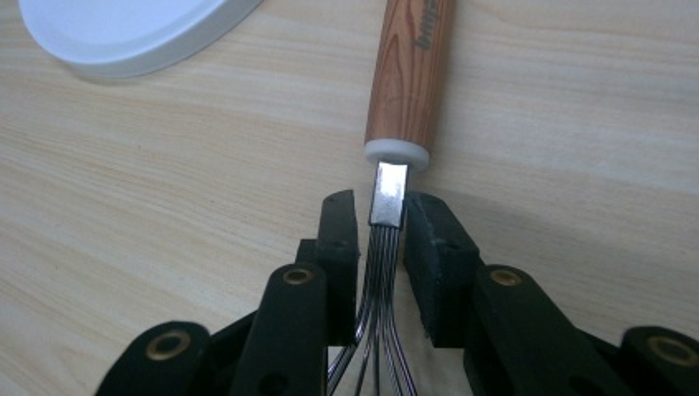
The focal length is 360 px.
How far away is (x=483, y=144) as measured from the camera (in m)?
0.119

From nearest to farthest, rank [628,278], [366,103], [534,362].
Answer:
[534,362]
[628,278]
[366,103]

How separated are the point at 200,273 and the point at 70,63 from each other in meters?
0.142

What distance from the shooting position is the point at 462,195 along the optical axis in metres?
0.118

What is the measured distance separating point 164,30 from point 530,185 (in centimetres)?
17.2

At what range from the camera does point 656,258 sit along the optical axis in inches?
3.82

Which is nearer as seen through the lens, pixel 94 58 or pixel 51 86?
pixel 94 58

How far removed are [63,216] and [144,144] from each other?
0.190 ft

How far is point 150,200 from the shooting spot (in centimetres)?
16.2

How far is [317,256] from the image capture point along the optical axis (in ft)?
0.245

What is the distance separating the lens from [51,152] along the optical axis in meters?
0.193

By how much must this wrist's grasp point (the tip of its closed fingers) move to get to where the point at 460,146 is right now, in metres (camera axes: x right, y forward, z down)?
(0.029, 0.009, -0.024)

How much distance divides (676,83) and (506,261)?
0.072 meters

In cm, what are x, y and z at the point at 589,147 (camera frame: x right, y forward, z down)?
(7.3, 10.8, -1.5)

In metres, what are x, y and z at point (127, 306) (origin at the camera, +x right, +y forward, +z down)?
(-0.095, 0.153, 0.047)

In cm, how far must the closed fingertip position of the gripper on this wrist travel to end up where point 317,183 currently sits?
3.4

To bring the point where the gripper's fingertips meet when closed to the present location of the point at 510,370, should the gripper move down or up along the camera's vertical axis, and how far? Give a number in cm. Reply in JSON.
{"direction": "down", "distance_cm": 1.8}

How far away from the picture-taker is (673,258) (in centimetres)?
9.6

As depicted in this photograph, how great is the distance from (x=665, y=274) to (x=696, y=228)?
1.5 centimetres

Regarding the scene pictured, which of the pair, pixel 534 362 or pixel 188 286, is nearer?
pixel 534 362

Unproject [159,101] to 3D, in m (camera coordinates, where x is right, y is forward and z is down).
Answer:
(-0.093, 0.175, -0.047)

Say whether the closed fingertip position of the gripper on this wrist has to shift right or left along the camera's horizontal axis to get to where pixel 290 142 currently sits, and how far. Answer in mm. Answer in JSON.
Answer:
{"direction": "left", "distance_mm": 32}

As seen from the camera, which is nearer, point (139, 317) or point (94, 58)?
point (139, 317)

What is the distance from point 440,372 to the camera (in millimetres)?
107

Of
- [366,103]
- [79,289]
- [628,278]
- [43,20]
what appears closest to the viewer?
[628,278]

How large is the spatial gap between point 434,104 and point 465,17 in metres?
0.040

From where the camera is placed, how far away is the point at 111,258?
162 mm
